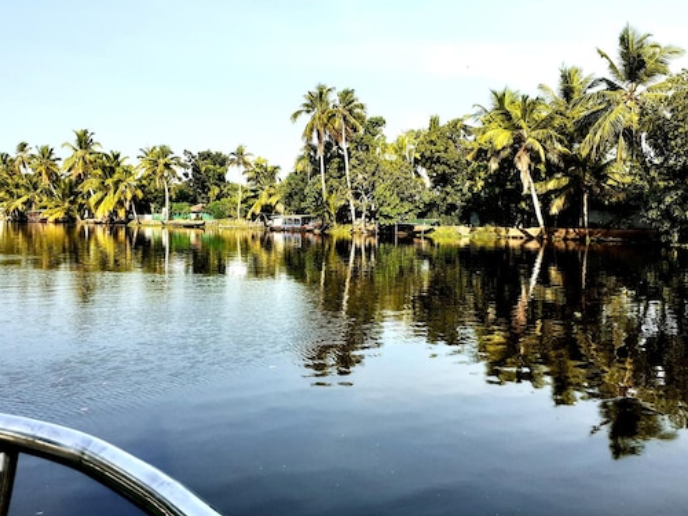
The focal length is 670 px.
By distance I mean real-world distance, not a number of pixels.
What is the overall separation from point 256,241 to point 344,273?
25.4 m

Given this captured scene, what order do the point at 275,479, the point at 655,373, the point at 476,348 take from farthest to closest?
the point at 476,348 > the point at 655,373 > the point at 275,479

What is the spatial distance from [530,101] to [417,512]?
139 feet

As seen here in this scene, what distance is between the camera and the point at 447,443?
24.5 feet

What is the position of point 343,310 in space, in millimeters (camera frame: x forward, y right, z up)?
(16671, -18, -1285)

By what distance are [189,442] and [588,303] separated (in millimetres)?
13261

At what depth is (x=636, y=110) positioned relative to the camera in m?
40.3

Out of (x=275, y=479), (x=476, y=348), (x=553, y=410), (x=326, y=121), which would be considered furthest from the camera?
(x=326, y=121)

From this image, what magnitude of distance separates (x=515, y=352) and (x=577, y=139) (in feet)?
122

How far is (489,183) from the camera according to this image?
52695 millimetres

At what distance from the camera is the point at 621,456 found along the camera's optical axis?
23.3 feet

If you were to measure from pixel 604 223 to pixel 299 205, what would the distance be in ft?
102

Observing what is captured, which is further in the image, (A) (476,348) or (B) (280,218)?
(B) (280,218)

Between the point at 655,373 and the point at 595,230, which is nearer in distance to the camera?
the point at 655,373

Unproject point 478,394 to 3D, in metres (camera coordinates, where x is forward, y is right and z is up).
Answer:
(9.36, 1.85, -1.87)

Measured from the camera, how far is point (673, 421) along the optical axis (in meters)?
8.17

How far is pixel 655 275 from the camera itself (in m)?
24.8

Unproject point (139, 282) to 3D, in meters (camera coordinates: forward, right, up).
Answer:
(21.84, -6.63, -0.80)

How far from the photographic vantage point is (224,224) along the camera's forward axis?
248 feet

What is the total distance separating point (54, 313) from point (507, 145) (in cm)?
3491

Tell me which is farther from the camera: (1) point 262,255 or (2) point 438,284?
(1) point 262,255

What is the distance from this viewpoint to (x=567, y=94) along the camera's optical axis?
49673 mm

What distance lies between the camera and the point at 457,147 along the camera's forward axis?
58293mm
